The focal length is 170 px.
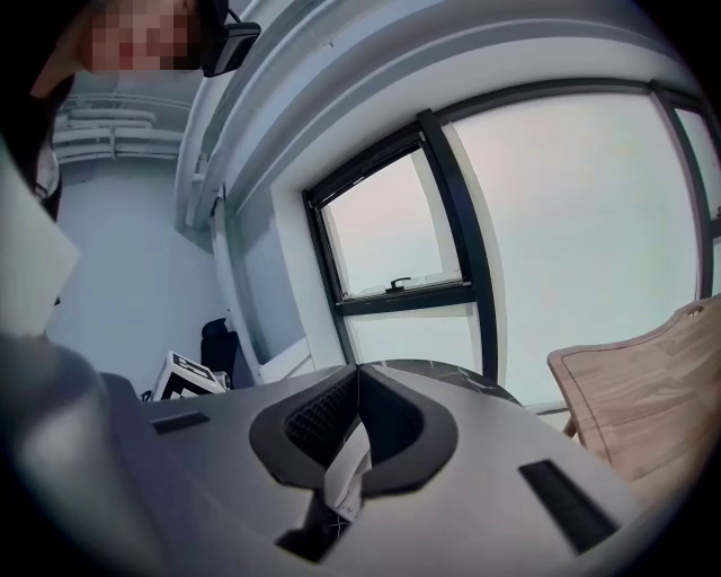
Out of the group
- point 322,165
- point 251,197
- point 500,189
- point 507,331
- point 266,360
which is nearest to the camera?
point 500,189

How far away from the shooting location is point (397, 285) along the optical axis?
985 millimetres

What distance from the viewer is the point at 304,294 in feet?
3.356

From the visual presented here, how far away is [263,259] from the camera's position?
1.131m

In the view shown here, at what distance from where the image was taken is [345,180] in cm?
95.5

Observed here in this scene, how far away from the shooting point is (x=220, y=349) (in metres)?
1.114

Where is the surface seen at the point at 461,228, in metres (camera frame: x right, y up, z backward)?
(0.429, 0.244, -0.655)

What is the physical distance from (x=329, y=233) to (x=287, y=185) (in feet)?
1.453

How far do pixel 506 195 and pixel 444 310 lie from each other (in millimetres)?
642

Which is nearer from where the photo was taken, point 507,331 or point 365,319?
point 507,331

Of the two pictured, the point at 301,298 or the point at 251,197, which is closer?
the point at 301,298

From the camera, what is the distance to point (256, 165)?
937 millimetres

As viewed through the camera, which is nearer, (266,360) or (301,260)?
(301,260)

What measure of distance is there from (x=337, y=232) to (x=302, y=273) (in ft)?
1.227

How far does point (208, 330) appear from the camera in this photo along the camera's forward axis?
117.2cm

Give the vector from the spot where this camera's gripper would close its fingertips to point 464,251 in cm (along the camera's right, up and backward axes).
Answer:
(47.0, 20.1, -58.5)

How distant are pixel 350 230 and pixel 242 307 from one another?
1219 millimetres

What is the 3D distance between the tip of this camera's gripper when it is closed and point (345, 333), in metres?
1.136

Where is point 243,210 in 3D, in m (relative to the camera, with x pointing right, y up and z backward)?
(-1.029, 0.652, -1.244)

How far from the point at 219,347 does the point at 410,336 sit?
1500 mm

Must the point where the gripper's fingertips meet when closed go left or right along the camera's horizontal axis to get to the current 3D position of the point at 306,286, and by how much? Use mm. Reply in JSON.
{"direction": "left", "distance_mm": 341}

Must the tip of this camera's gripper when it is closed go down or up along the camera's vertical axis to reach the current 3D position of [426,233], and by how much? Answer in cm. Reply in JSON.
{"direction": "up", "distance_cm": 32.0}

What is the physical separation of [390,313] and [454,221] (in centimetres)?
62.4

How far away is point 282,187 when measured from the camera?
3.270 ft

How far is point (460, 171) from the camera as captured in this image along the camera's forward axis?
59.9 centimetres

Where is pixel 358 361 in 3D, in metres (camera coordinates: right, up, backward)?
(-0.022, -0.582, -1.231)

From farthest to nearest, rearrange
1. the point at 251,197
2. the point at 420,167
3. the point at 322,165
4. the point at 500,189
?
the point at 251,197, the point at 322,165, the point at 420,167, the point at 500,189
